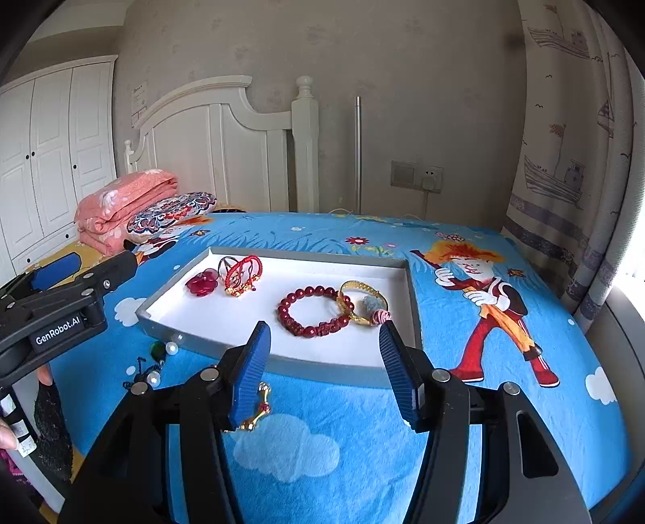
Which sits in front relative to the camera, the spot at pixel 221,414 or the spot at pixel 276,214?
spot at pixel 221,414

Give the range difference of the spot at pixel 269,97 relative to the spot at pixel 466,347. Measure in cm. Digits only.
59.1

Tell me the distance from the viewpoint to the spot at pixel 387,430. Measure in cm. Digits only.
15.1

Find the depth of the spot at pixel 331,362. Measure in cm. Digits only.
21.1

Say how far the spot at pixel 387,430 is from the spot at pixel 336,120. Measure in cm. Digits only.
88.1

